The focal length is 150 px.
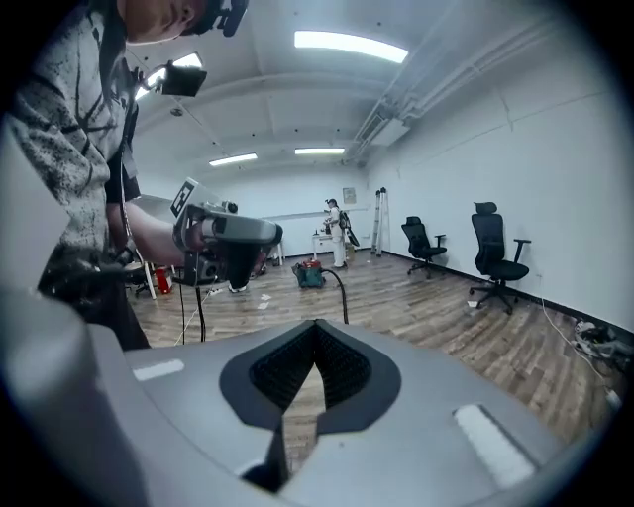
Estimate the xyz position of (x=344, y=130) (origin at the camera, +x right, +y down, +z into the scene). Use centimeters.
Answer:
(72.1, -307.7, 325.8)

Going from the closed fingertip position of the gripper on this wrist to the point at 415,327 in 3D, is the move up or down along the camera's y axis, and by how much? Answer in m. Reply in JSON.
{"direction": "down", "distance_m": 0.691}

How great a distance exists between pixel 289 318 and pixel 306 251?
11.484ft

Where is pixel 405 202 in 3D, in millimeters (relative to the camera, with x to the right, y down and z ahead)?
(2136, -1112, 3201)

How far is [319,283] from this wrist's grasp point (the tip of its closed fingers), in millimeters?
2352

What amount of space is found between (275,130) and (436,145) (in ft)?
11.249

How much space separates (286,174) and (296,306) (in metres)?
4.176

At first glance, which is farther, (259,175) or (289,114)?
(259,175)

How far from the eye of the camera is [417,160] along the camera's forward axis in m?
2.530

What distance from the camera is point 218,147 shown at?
10.103ft

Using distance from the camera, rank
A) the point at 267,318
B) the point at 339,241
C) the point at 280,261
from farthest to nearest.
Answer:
the point at 280,261 > the point at 339,241 > the point at 267,318

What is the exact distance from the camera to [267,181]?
176.33 inches

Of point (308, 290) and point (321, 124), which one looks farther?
point (321, 124)

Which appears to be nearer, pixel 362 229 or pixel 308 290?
pixel 308 290

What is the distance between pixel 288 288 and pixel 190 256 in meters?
2.402

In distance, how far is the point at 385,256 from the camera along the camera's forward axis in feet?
13.020

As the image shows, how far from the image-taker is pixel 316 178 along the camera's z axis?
4666 mm

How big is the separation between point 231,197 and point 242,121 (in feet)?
8.224

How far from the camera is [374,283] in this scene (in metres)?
2.328

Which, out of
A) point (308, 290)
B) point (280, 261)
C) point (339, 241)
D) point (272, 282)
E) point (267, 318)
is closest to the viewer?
point (267, 318)

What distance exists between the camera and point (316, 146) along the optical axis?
3.514m

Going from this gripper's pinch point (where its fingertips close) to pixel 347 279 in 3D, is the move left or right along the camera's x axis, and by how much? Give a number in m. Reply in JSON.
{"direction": "right", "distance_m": 0.565}

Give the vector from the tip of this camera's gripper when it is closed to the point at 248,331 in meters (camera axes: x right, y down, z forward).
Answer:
(-0.712, 0.816, 1.280)

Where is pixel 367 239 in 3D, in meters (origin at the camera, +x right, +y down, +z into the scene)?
(1.805, -0.349, 5.185)

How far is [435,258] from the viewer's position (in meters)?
2.523

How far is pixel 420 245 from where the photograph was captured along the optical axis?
96.85 inches

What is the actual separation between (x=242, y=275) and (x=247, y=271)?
0.039 feet
